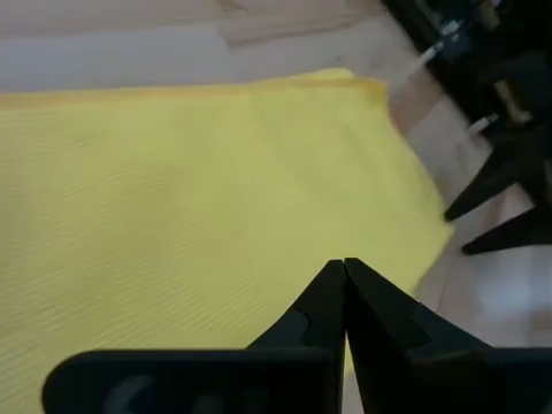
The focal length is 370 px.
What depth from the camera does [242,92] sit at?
0.201 meters

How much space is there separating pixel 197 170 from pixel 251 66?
0.092 m

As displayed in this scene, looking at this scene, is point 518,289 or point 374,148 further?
point 518,289

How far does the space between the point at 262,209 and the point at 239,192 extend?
13 mm

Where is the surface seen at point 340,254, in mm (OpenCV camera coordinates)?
(33, 24, 186)

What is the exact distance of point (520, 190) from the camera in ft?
1.385

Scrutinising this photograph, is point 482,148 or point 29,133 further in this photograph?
point 482,148

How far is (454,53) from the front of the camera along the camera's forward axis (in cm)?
44.0

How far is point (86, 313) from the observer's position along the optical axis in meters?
0.111

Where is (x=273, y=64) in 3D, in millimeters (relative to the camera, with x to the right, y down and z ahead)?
(-1, -89, 234)

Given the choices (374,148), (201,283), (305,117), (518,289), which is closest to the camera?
(201,283)

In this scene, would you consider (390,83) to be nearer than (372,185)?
No

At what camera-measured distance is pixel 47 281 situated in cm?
11.0

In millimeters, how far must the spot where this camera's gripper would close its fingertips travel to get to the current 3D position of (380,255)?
105

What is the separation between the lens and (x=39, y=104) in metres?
0.134

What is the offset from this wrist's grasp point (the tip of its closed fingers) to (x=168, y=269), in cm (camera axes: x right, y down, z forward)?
(-5.6, 0.2, 2.4)

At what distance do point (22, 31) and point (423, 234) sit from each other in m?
0.234

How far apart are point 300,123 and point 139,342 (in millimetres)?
145

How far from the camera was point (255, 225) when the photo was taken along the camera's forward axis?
0.162 m

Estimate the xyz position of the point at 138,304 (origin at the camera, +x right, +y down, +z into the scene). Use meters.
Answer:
(-0.043, 0.031, 0.121)

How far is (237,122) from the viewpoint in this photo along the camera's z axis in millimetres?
186

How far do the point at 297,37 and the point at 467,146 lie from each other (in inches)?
9.30

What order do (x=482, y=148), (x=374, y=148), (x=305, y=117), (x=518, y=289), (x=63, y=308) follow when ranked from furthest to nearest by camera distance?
(x=482, y=148)
(x=518, y=289)
(x=374, y=148)
(x=305, y=117)
(x=63, y=308)

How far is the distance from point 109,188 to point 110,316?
0.045 meters

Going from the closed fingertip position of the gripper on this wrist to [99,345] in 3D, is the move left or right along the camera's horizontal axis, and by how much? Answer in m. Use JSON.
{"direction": "left", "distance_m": 0.069}

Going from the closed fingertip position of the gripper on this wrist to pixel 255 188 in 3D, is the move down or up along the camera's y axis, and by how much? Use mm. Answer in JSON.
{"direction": "up", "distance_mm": 29}

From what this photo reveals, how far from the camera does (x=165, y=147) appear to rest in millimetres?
156
